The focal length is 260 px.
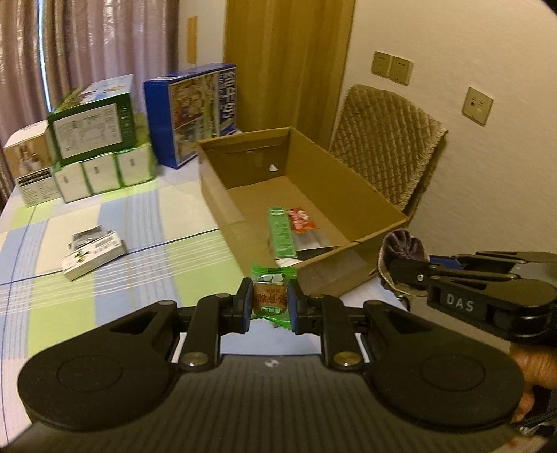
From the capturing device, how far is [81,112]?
0.40 meters

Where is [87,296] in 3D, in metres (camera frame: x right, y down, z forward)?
(-0.307, 0.125, 0.341)

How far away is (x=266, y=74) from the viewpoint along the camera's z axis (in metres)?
0.78

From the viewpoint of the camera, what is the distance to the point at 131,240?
0.44 m

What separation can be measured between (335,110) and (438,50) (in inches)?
21.33

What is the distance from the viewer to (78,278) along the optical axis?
1.186ft

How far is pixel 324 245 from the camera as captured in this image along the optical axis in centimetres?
47.3

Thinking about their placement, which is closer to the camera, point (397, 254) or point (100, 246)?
point (397, 254)

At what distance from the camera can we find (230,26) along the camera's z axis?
2.022 ft

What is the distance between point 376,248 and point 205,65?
67.2 cm

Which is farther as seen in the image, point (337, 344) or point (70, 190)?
point (70, 190)

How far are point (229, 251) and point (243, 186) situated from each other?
0.635 feet

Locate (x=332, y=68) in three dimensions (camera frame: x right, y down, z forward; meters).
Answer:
(0.238, -0.605, 0.882)

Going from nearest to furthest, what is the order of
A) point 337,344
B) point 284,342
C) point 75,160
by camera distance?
point 337,344, point 284,342, point 75,160

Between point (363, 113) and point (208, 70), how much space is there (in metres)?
0.56

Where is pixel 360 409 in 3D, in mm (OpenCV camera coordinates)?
(19, 40, 42)

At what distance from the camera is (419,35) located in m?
0.57

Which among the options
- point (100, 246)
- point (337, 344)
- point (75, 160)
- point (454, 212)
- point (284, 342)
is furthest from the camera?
point (454, 212)

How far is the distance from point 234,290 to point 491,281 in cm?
34.7

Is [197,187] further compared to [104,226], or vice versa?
[197,187]

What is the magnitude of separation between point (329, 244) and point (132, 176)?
471 millimetres

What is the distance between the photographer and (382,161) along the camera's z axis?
2.694 ft

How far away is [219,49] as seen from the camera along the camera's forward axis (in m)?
0.69
